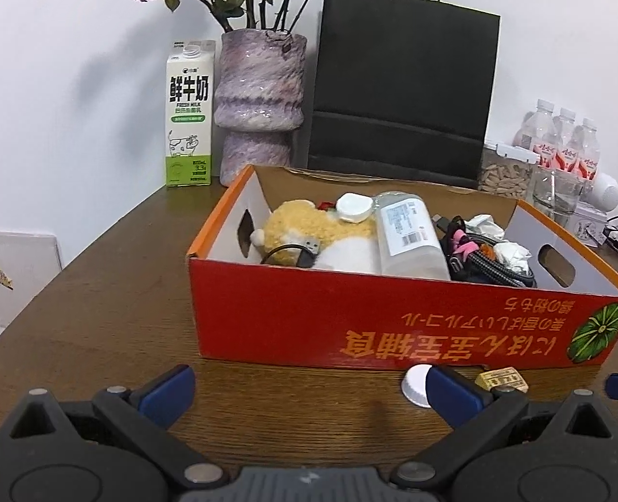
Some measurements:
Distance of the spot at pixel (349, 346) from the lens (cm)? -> 20.7 cm.
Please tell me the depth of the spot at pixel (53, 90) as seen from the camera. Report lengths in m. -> 0.565 m.
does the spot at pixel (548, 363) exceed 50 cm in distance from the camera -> Nope.
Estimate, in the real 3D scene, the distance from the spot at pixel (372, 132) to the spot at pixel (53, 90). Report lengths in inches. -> 25.6 in.
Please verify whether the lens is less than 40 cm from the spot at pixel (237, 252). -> Yep.
